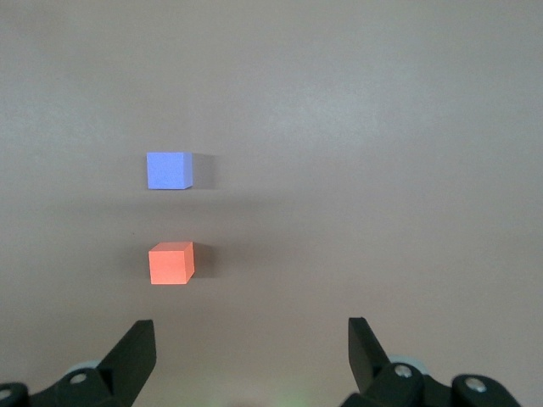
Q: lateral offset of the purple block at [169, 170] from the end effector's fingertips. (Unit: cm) left: 15.6
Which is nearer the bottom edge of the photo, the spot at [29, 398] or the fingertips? the spot at [29, 398]
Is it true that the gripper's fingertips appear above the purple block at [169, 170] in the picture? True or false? false
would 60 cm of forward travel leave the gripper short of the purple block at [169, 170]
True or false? false
